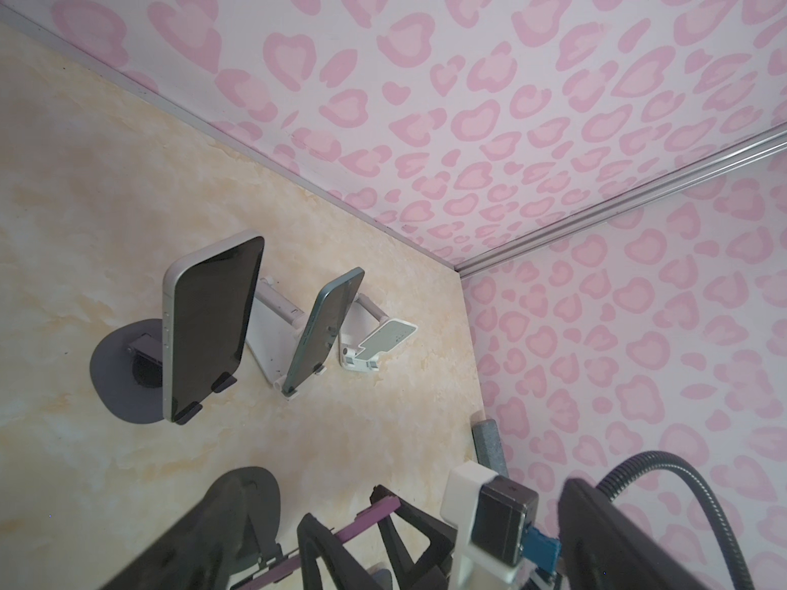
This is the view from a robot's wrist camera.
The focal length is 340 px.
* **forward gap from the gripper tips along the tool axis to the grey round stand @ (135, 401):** 6.2 in
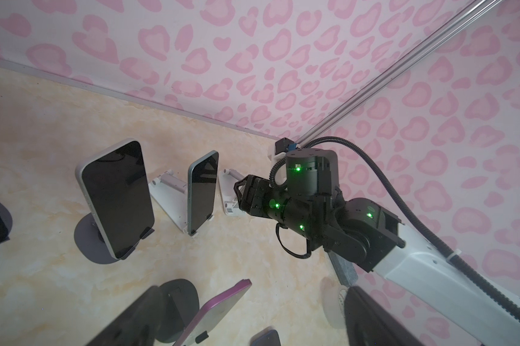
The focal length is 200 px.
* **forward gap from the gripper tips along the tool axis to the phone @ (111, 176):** 5.3 in
